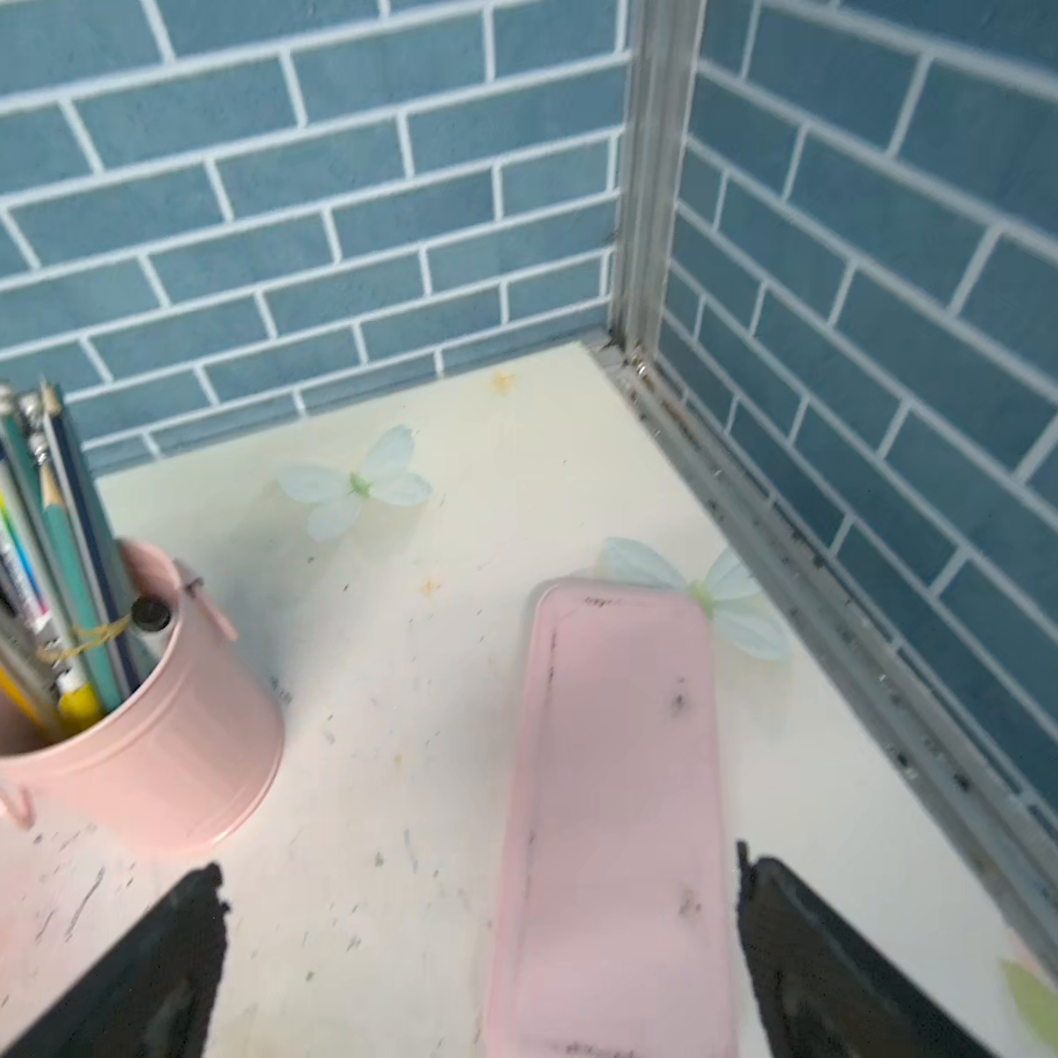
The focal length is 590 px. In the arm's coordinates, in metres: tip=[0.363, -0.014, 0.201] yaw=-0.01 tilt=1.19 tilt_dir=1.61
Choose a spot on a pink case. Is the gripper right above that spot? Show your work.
Pink case: at (612, 778)
Where the gripper would land: (524, 1017)
Gap right in the picture ≈ 0.043 m
Gap up in the picture ≈ 0.080 m
Picture right, in the arm's axes = (cos(yaw), sin(yaw)) = (cos(-0.01), sin(-0.01)) = (1.000, -0.010)
Picture up, in the arm's axes = (-sin(yaw), cos(yaw)) = (0.010, 1.000)
Move = gap right × picture right + gap up × picture up = 0.043 × (1.000, -0.010) + 0.080 × (0.010, 1.000) = (0.044, 0.080) m
New position = tip + move = (0.363, -0.014) + (0.044, 0.080) = (0.407, 0.066) m
Distance to move = √(0.044² + 0.080²) = 0.091 m
Lined up (within 0.02 m)? 0.091 ≥ 0.02, so no
